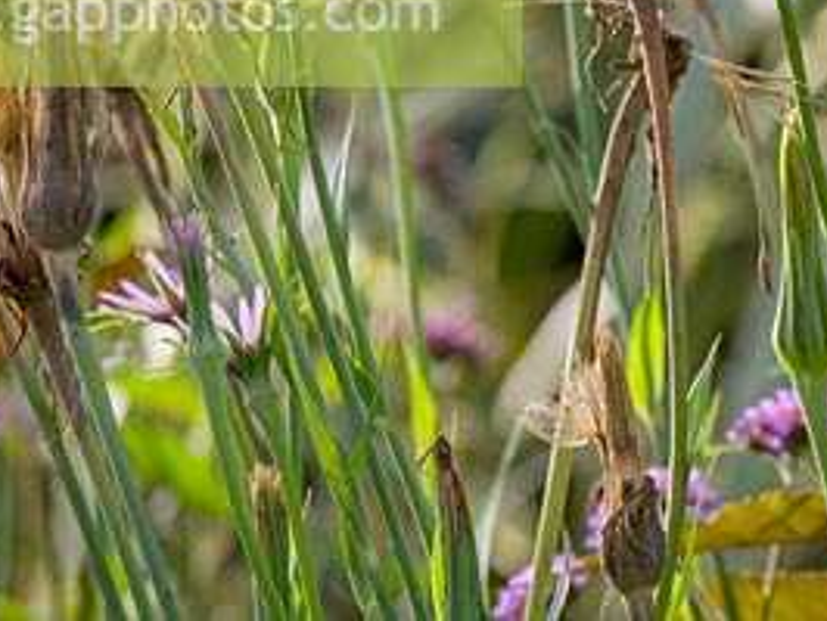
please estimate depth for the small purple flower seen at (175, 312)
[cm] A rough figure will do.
88 cm
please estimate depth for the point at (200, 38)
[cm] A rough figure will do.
83 cm
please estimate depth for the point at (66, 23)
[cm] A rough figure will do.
81 cm
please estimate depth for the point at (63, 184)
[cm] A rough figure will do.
79 cm
